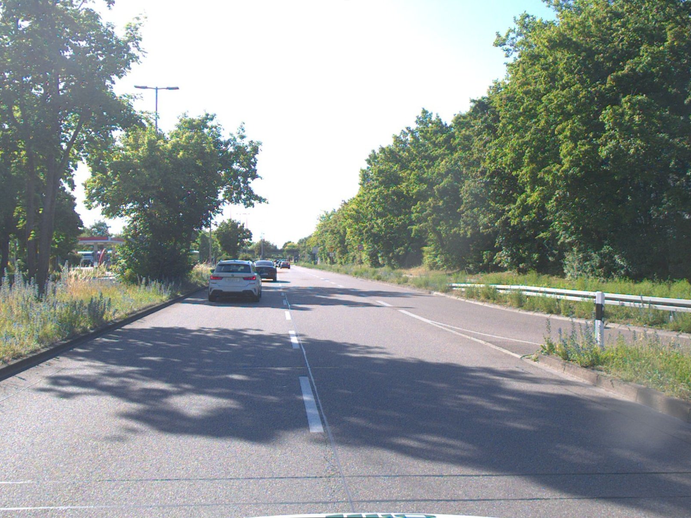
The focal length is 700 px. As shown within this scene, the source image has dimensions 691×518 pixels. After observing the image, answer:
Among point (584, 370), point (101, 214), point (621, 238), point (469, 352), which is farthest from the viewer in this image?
point (101, 214)

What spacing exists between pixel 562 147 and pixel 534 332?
13943 mm

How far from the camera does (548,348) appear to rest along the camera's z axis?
10.9m

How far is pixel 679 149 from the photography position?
2423 cm

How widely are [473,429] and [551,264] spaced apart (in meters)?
29.3

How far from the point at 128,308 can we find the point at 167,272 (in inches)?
550

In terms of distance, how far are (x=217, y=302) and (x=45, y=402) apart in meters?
16.9

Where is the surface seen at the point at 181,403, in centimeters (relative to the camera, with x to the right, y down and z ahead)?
(-172, 145, 732)

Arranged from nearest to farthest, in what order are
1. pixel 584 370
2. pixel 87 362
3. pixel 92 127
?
1. pixel 584 370
2. pixel 87 362
3. pixel 92 127

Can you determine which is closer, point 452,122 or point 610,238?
point 610,238

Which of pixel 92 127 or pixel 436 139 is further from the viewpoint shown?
pixel 436 139

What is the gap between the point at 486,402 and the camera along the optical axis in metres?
7.65

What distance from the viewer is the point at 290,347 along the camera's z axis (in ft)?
40.0

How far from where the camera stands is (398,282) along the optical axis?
144 ft

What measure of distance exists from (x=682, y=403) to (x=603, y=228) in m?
25.1

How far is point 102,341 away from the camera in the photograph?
12738 millimetres

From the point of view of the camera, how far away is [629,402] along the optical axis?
7.72 m

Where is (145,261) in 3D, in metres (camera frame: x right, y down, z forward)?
(-8.92, 0.11, 31.12)

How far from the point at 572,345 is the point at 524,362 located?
0.75m

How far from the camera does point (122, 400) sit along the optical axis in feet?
24.6

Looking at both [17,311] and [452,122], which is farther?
[452,122]

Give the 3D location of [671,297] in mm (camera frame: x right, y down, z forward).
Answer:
(8367, 938, 17910)

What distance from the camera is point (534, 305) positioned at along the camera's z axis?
23.3 metres
